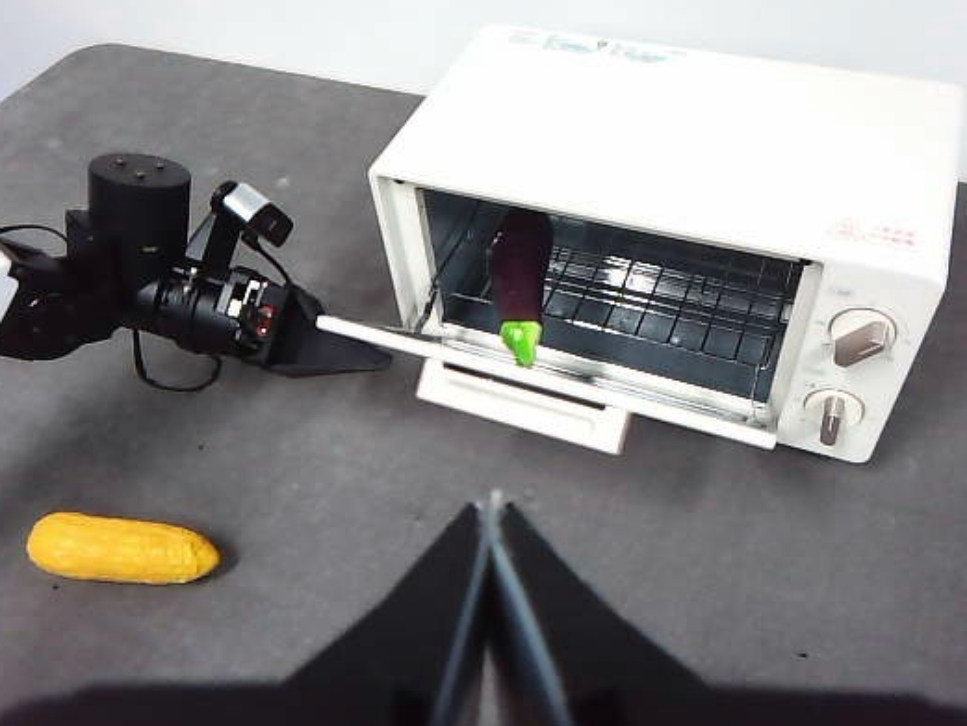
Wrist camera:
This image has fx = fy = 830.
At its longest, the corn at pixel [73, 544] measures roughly 127 mm.
